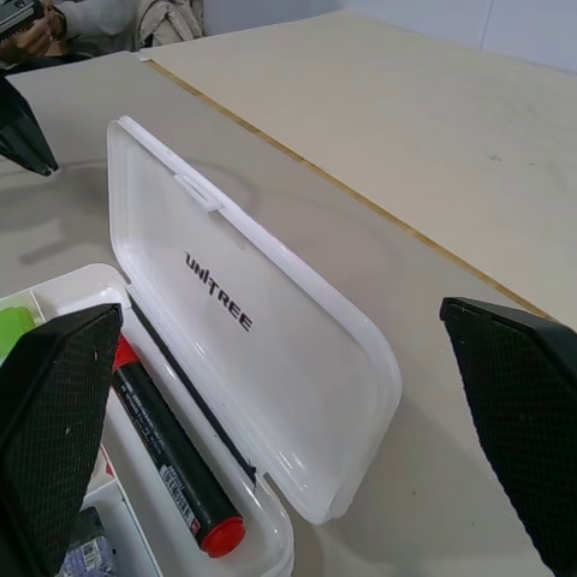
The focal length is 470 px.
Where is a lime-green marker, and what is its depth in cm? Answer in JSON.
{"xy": [4, 327], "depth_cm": 25.0}
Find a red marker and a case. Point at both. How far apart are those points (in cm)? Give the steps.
Red marker: at (212, 519), depth ~ 17.0 cm
Case: at (290, 402), depth ~ 17.7 cm
Offset in the image plane ~ 5.1 cm
Depth offset = 17.7 - 17.0 = 0.7 cm
Distance = sqrt(offset in the image plane**2 + depth offset**2) = sqrt(5.1**2 + 0.7**2) = 5.1 cm
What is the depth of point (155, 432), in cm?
20.0
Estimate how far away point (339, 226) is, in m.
0.350
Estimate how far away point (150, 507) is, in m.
0.196
